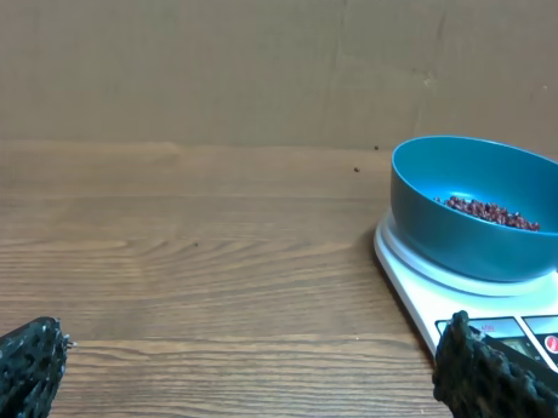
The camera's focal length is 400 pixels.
Operator: How far should I advance the hand so its fingertips are level with the white scale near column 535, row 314? In cm, please.
Robot: 16.6
Operator: Give the along-axis distance from the fingertip plane to the blue bowl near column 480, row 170. In cm, please.
Robot: 30.3
Operator: does the gripper need to shift left to line up with the blue bowl
Return a boolean.
Robot: false
Operator: The white scale: left or right of the hand?
Robot: right
